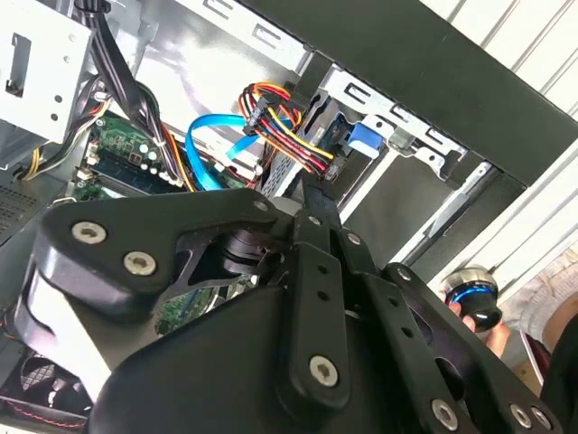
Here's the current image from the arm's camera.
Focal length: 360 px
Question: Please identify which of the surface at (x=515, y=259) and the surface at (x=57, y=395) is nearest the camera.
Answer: surface at (x=57, y=395)

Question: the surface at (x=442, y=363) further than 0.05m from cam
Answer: Yep.

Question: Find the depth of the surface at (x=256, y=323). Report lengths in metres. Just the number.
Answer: 0.075

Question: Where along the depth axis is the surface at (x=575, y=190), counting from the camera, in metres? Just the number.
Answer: 0.385

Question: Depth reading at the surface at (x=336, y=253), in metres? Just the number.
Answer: 0.122

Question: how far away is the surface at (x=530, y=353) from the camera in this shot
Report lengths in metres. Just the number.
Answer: 0.919

